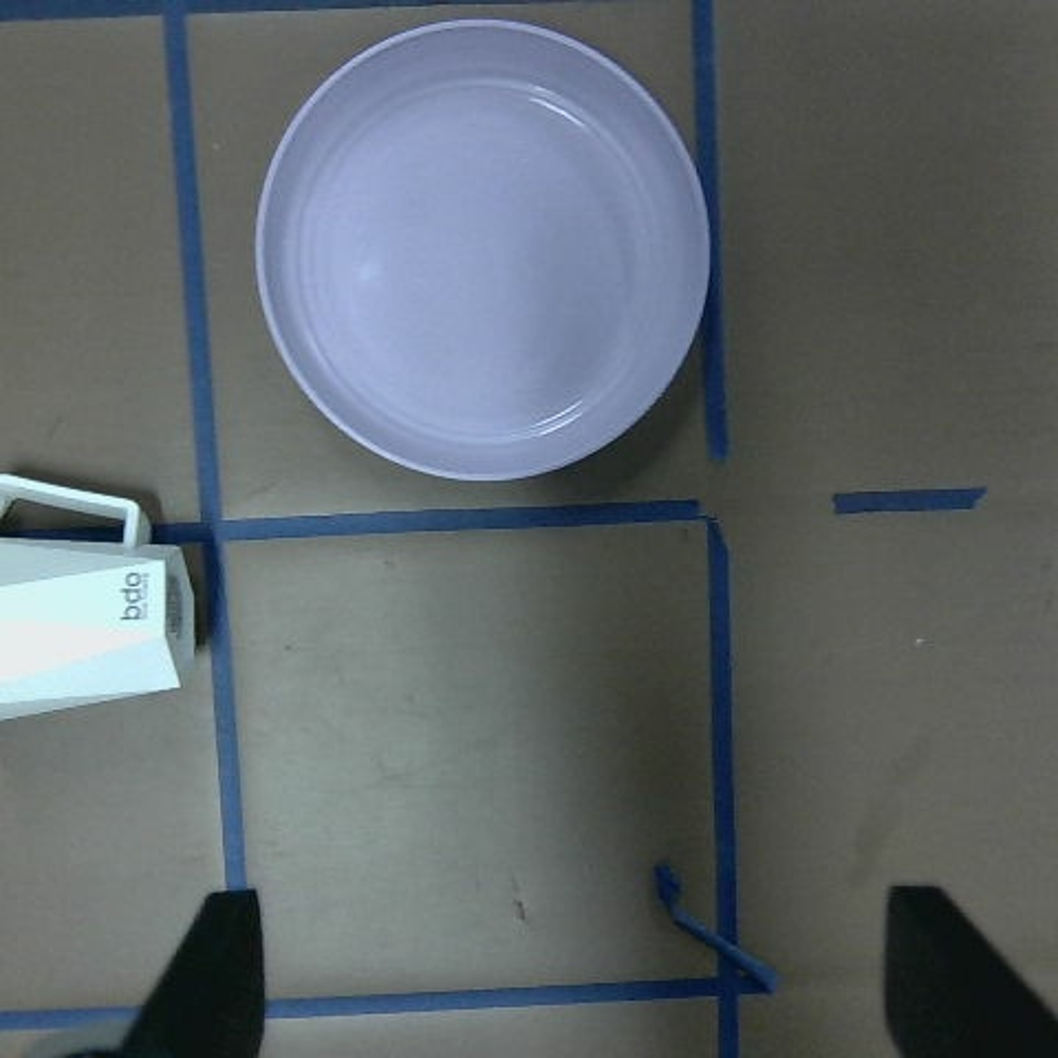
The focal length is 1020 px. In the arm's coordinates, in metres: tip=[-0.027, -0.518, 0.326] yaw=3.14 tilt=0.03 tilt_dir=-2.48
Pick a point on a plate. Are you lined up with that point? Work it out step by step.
Plate: pixel (481, 241)
Spot straight below the gripper: (510, 592)
Gap right in the image ≈ -0.011 m
Gap up in the image ≈ 0.164 m
Image right, in the arm's axes = (cos(yaw), sin(yaw)) = (cos(3.14), sin(3.14)) = (-1.000, 0.002)
Image up, in the arm's axes = (-sin(yaw), cos(yaw)) = (-0.002, -1.000)
Move = gap right × image right + gap up × image up = -0.011 × (-1.000, 0.002) + 0.164 × (-0.002, -1.000) = (0.011, -0.164) m
Goal = tip + move = (-0.027, -0.518) + (0.011, -0.164) = (-0.016, -0.682) m
Distance to move = √(0.011² + (-0.164)²) = 0.164 m
Lined up (within 0.02 m)? 0.164 ≥ 0.02, so no
